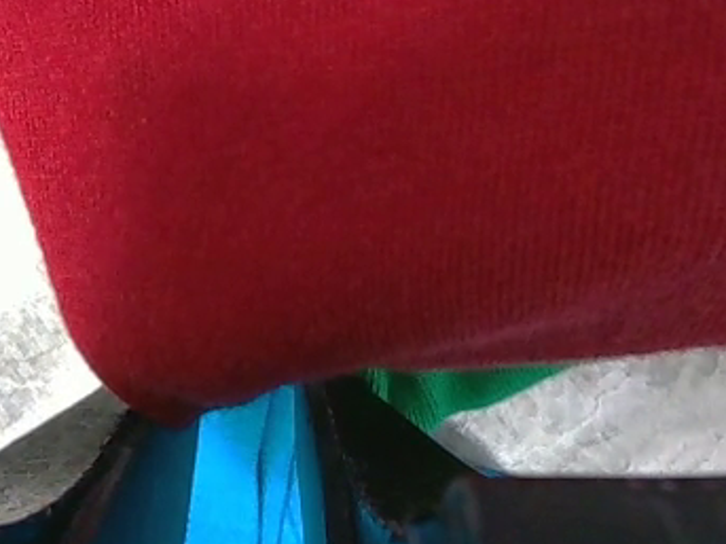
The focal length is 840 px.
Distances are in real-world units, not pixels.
1. distance pixel [322, 70] and pixel [640, 102]
1.2 inches
2. Any idea how far pixel [439, 464] is from pixel [606, 180]?
1.3 inches
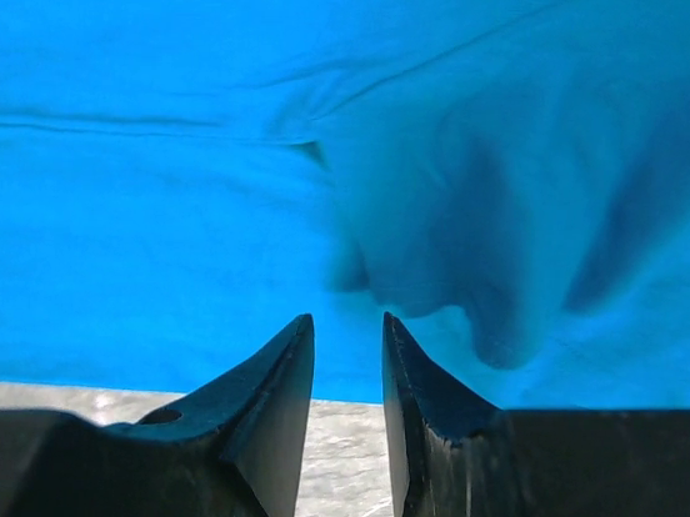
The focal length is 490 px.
3. distance pixel [113, 317] and pixel [584, 79]
6.7 inches
4. Any idea how far pixel [571, 342] is from pixel [346, 94]?
4.1 inches
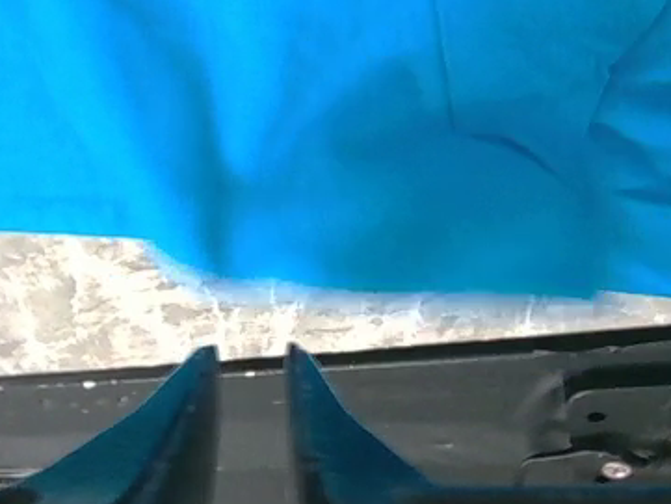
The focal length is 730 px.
5. distance pixel [543, 159] and pixel [502, 145]
0.4 inches
6. Any idea how far pixel [515, 324] is from pixel [277, 454]?
5.1 inches
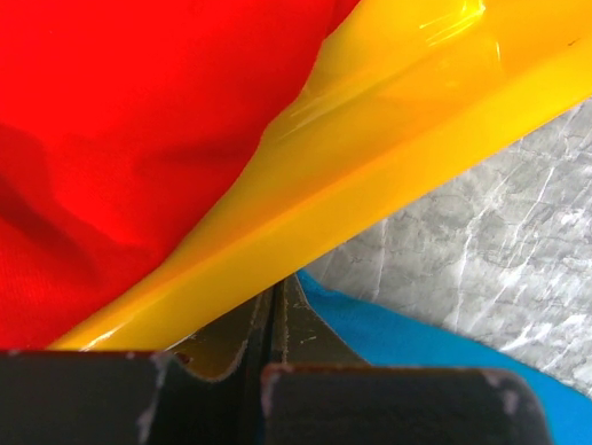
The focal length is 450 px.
7. distance pixel [202, 28] and pixel [420, 220]
3.8 inches
8. Any idea how far pixel [246, 232] is from pixel [486, 283]?
4.7 inches
